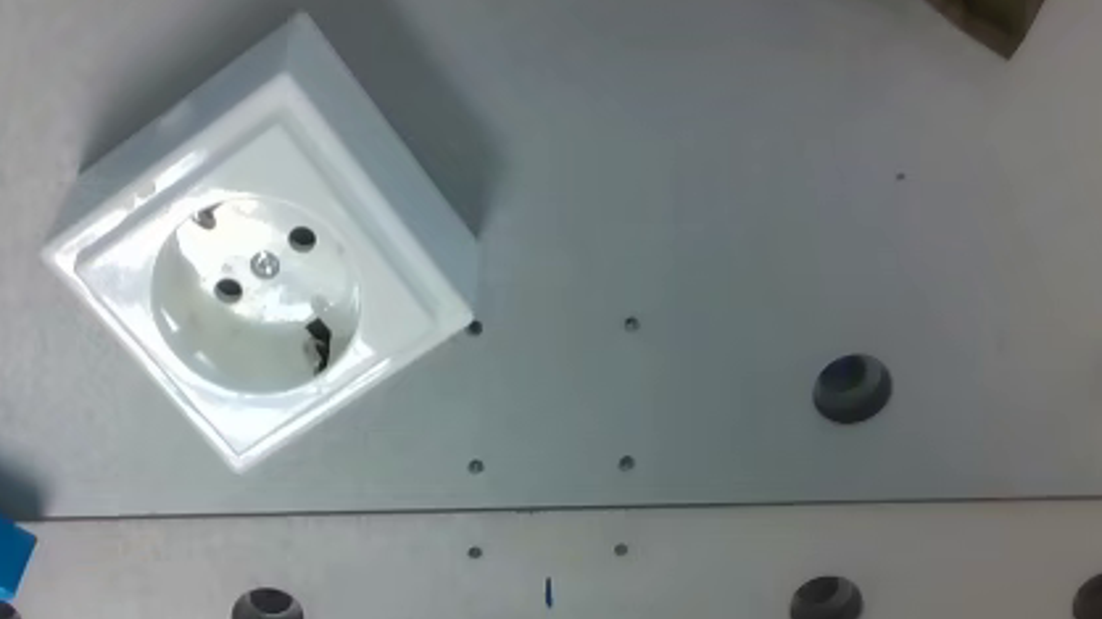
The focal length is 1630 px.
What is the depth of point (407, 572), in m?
0.398
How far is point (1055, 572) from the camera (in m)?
0.404
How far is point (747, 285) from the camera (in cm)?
36.3
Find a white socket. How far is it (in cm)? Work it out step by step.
Location: (264, 248)
Edges: (134, 354), (406, 150)
Span in the image = sqrt((406 - 134)^2 + (354 - 150)^2) = 340 px
Real span ≈ 7.0 cm
Depth = focal length * real span / span in the image = 1630 * 7.0 / 340 = 33.6 cm
